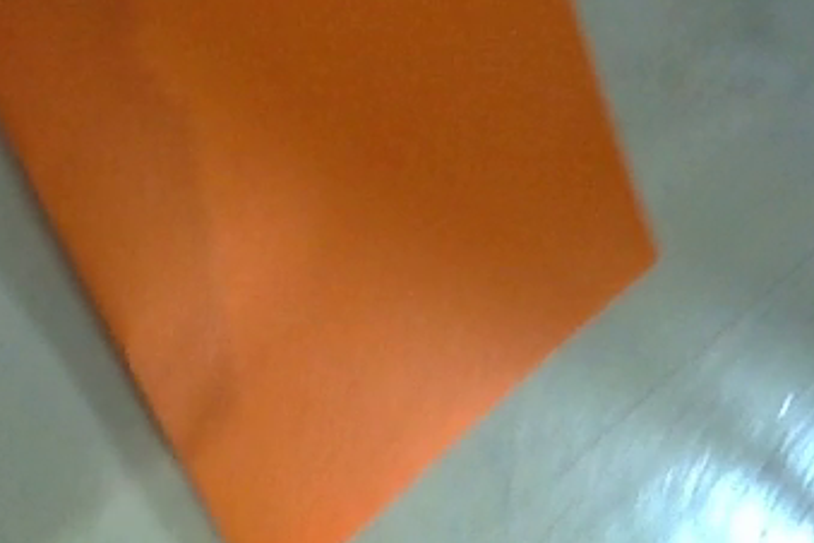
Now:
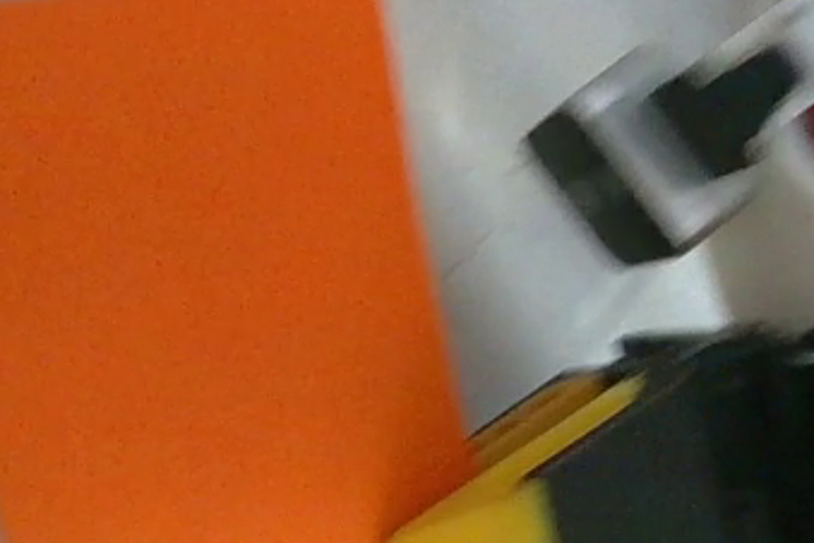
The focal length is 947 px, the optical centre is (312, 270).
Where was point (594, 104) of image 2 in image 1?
out of view
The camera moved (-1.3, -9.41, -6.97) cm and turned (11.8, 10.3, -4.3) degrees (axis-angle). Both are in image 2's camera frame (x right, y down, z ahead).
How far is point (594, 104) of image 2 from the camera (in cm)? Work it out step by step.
Match in image 1: out of view, so can't triangulate
Depth ≈ 19.8 cm
